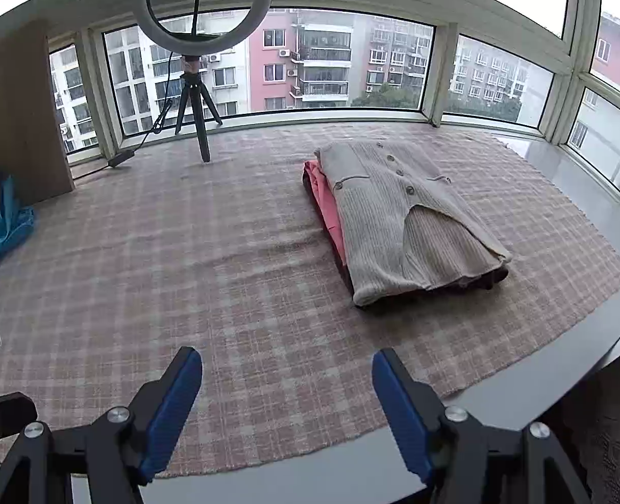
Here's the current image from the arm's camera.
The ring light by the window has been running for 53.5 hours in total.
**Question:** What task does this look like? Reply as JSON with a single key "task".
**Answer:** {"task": "folding and stacking clothes"}

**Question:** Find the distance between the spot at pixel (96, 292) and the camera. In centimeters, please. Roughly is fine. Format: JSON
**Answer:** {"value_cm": 36}

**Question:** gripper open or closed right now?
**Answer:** open

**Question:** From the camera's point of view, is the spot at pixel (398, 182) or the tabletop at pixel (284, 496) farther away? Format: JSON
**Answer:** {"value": "spot at pixel (398, 182)"}

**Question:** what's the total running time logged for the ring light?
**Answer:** The ring light has run for 53.5 hours in total.

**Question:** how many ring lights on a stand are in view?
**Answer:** There is one ring light.

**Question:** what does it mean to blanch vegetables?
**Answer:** boil briefly, then chill in ice water

